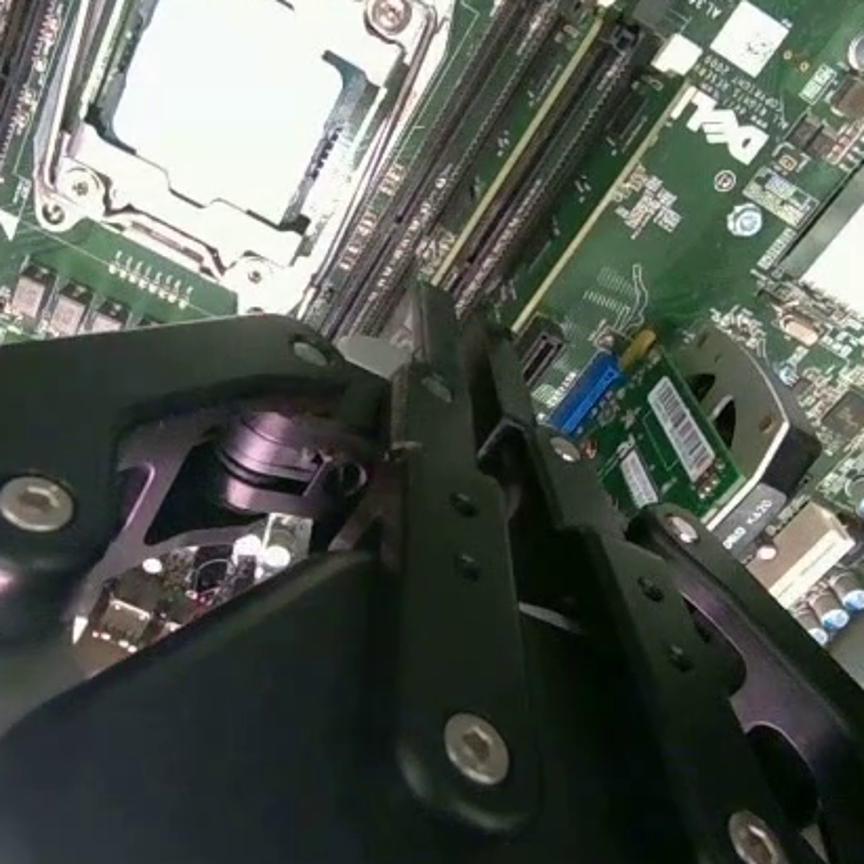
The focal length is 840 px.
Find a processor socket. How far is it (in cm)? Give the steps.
Location: (253, 55)
Edges: (67, 47), (392, 142)
Apparent size = √((392 - 67)² + (142 - 47)²) = 339 px
True size ≈ 7.6 cm
Depth = focal length × true size / apparent size = 840 × 7.6 / 339 = 18.8 cm
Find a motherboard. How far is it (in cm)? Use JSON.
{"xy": [728, 139], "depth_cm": 19.3}
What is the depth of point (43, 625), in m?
0.070
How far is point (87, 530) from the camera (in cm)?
7.2
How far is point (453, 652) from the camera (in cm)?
7.4
